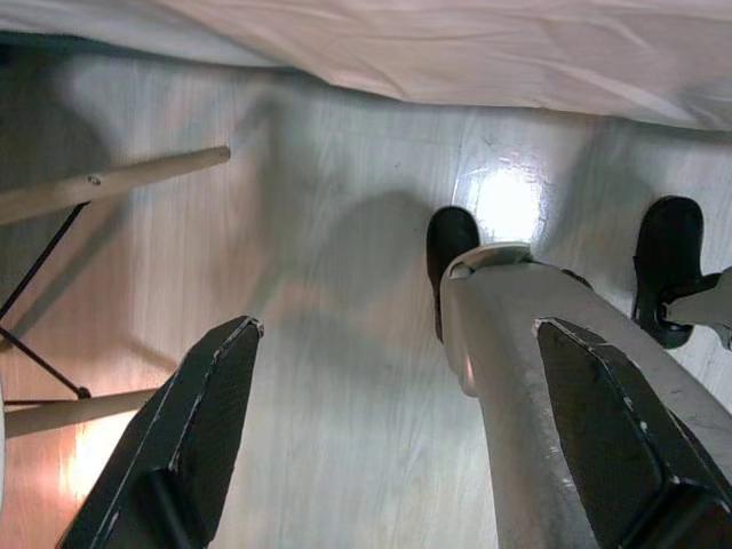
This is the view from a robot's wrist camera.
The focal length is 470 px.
From where the camera sits, does pixel (193, 515) lie nearer than pixel (686, 305)? True or false?
True.
For this photo, is pixel (544, 177) or pixel (628, 512) closer to the camera?
Pixel (628, 512).
How far does pixel (206, 113) lie from the point of view of this shot (cm)? Roughly is fine.
Roughly 64 cm.
So which is further, pixel (201, 440) or pixel (342, 132)?
Pixel (342, 132).
How far are pixel (206, 113) and pixel (342, 132) from each other (cm)? Roughly is fine.
Roughly 19 cm.
Compute the norm of the vector from pixel (193, 515) to pixel (201, 440). Use cm. Roughly is fine.
Roughly 1 cm.
